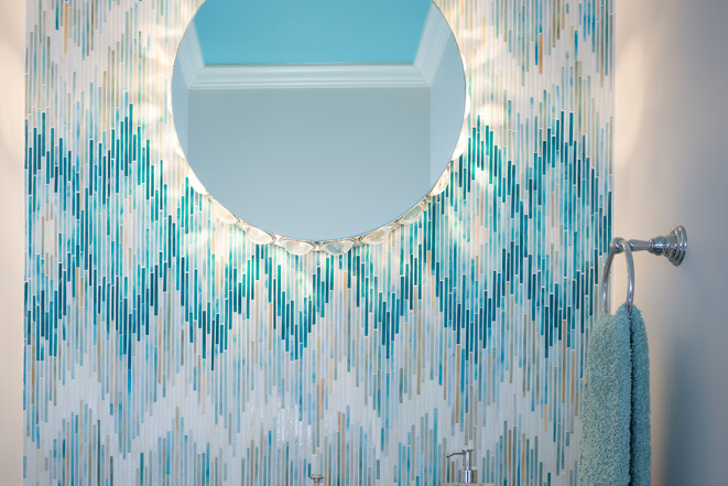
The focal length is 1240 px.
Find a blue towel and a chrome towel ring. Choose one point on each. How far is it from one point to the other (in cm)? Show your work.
Blue towel: at (615, 445), depth ≈ 163.4 cm
Chrome towel ring: at (652, 247), depth ≈ 168.4 cm
Offset across the image ≈ 27.3 cm
Depth offset = 168.4 - 163.4 = 5.0 cm
Total distance = sqrt(offset across the image^2 + depth offset^2) = sqrt(27.3^2 + 5.0^2) = 27.8 cm
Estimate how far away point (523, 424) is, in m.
1.888
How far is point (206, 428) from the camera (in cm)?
188.8
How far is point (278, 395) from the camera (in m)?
1.888
